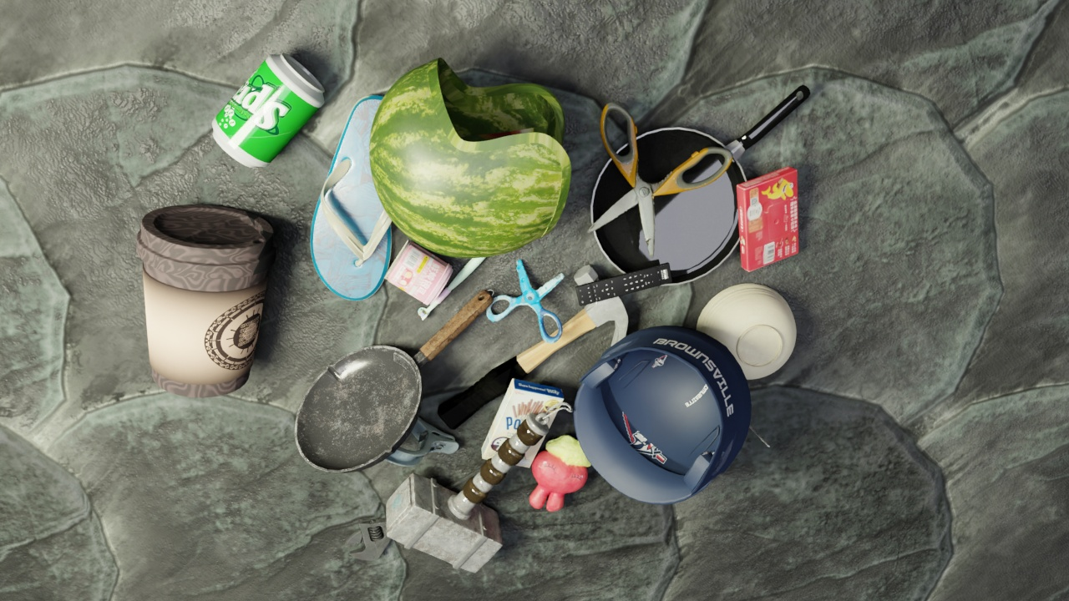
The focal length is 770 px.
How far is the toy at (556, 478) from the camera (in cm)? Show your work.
Edges: (558, 436), (558, 510)
Real span across the line of sight ≈ 11.7 cm
Span in the image = 510 - 436 = 74 px
Depth = focal length × real span / span in the image = 770 × 11.7 / 74 = 121.7 cm
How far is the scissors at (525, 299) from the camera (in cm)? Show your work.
Edges: (489, 306), (562, 333)
Real span across the line of sight ≈ 11.3 cm
Span in the image = √((562 - 489)² + (333 - 306)²) = 78 px
Depth = focal length × real span / span in the image = 770 × 11.3 / 78 = 111.6 cm
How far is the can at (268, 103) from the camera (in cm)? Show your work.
Edges: (306, 68), (227, 154)
Real span across the line of sight ≈ 15.3 cm
Span in the image = √((306 - 227)² + (154 - 68)²) = 117 px
Depth = focal length × real span / span in the image = 770 × 15.3 / 117 = 100.7 cm
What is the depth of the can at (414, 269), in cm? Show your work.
Edges: (395, 258), (443, 288)
Real span across the line of sight ≈ 8.2 cm
Span in the image = √((443 - 395)² + (288 - 258)²) = 57 px
Depth = focal length × real span / span in the image = 770 × 8.2 / 57 = 110.8 cm
